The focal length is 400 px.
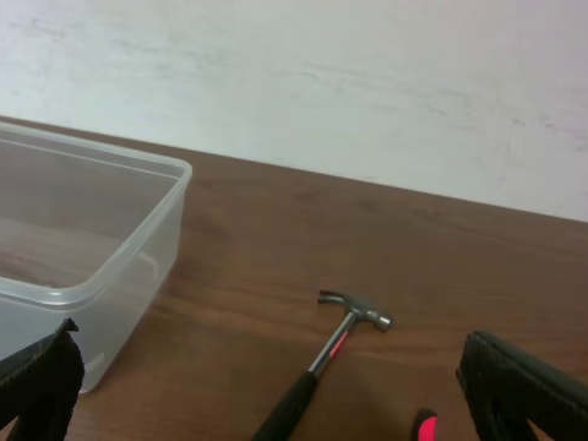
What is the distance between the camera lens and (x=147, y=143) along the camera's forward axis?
0.588m

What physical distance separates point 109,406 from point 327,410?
14.2 centimetres

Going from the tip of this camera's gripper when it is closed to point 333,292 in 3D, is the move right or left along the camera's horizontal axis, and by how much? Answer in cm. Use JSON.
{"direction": "right", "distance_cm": 4.3}

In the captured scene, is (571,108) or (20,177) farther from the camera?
(571,108)

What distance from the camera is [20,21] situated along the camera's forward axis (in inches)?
20.61

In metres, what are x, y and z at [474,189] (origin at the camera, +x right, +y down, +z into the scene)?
(0.263, -0.046, 0.598)

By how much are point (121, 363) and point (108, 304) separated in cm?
6.2

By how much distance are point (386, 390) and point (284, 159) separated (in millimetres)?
375

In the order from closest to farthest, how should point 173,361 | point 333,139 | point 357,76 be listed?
point 173,361, point 357,76, point 333,139

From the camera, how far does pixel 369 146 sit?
1.874ft

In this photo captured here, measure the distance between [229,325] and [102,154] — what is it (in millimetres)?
177

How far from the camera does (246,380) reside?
0.911 feet

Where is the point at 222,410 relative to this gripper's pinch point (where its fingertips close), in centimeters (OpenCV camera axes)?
(-4.0, 8.9, 16.0)

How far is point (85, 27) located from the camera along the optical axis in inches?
20.47

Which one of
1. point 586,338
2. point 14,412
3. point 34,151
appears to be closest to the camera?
point 14,412

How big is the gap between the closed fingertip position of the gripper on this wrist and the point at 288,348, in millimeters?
224

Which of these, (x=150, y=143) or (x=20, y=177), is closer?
(x=20, y=177)

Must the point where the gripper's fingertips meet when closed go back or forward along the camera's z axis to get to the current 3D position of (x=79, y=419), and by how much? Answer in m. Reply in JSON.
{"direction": "forward", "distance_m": 0.135}

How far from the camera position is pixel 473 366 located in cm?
9.0

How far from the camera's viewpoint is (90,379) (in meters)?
0.240

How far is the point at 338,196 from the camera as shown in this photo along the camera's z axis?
0.557 metres

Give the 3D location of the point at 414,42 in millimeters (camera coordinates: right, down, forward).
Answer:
(148, -220, 498)

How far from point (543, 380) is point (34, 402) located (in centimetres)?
9.8

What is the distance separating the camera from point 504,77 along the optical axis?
1.688ft

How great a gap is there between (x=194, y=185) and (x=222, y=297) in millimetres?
211

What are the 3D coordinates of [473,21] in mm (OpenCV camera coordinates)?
(213, -237, 484)

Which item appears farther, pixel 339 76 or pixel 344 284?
pixel 339 76
